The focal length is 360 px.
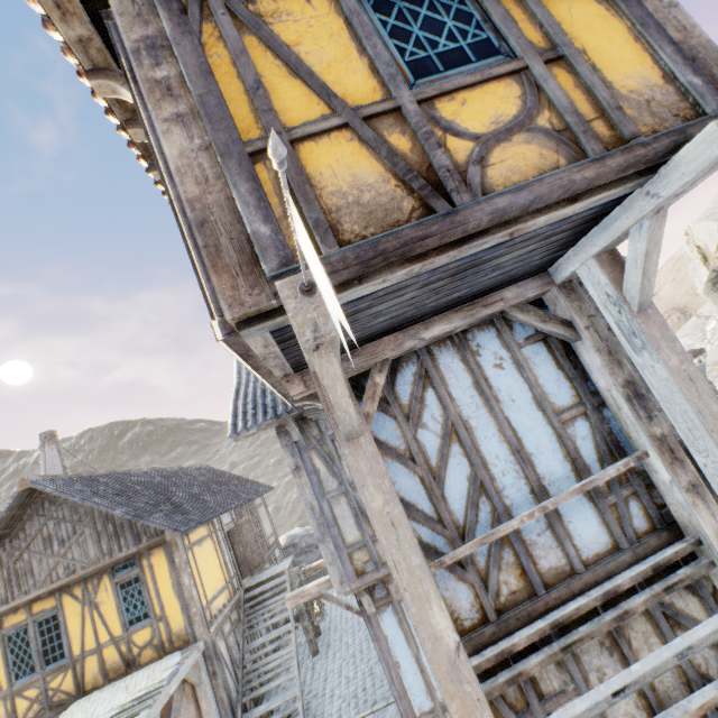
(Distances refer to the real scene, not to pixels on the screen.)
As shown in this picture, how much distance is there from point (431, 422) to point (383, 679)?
33.9ft

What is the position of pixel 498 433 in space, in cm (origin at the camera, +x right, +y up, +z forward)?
(147, -79, 379)

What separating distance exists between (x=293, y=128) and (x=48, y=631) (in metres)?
14.2

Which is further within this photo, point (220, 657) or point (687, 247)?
point (687, 247)

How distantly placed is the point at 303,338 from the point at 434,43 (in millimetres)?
2387

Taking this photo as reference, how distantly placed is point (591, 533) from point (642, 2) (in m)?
4.57

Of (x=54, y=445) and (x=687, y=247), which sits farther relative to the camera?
(x=687, y=247)

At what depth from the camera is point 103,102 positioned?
340cm

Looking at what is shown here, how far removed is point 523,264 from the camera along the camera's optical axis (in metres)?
3.36

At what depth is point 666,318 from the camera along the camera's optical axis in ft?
168

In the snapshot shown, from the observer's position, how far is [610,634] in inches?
132

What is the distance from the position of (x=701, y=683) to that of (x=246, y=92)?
20.2 feet

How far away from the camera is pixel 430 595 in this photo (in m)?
2.50

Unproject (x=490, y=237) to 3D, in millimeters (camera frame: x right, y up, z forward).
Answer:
(853, 787, 2322)

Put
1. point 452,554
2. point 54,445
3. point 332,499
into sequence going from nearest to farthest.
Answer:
point 452,554, point 332,499, point 54,445

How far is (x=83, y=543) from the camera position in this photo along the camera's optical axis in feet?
33.4

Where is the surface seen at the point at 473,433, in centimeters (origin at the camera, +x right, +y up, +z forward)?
(121, -78, 378)

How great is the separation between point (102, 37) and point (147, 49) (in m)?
1.07

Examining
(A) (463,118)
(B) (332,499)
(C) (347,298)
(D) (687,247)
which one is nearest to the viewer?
(C) (347,298)

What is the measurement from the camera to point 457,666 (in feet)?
7.88

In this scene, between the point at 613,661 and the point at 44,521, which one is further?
the point at 44,521

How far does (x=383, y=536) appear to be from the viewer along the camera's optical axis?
2588mm

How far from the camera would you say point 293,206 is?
1066 mm
